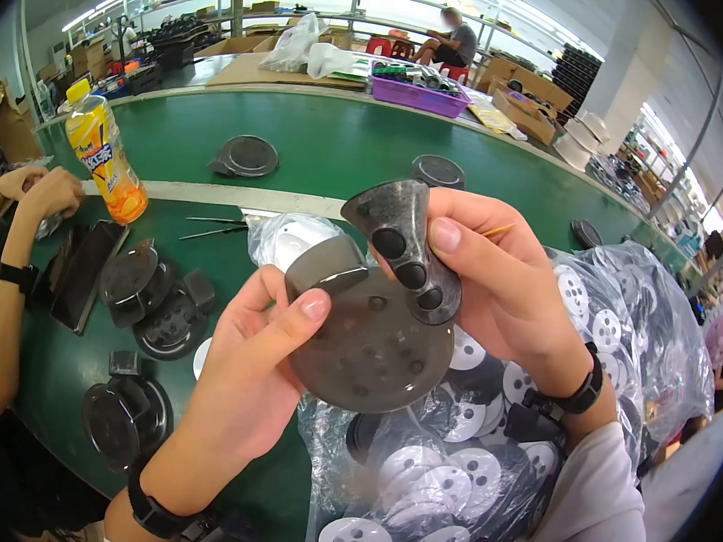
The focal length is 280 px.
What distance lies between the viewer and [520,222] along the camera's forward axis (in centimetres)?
11.7

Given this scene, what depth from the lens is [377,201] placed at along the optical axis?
82 millimetres

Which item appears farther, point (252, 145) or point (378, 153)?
point (378, 153)

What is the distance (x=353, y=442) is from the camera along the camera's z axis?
212 millimetres

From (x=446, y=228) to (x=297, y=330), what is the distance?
78 mm

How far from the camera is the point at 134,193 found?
0.889 feet

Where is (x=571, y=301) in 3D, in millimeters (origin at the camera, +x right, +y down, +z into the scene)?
(277, 41, 287)

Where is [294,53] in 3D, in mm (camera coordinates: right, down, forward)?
(-188, -642, 618)

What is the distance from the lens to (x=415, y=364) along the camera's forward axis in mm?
147

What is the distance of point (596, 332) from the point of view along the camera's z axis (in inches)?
10.52

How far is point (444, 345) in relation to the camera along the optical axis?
0.473 ft

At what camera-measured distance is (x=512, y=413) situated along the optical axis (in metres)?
0.19

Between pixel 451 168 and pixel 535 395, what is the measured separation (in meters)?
0.36

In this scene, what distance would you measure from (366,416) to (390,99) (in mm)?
667

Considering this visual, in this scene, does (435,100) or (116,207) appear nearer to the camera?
(116,207)

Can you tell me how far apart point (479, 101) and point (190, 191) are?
855 millimetres

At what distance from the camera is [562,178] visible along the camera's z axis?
2.663 feet

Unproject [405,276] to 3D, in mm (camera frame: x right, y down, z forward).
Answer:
(15, 2, 94)

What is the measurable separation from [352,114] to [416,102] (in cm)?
18.4

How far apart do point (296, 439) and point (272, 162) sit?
0.38 m

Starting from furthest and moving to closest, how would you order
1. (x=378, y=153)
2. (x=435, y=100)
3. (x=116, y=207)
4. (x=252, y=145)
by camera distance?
(x=378, y=153)
(x=435, y=100)
(x=252, y=145)
(x=116, y=207)

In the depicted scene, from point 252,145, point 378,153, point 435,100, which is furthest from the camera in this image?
point 378,153
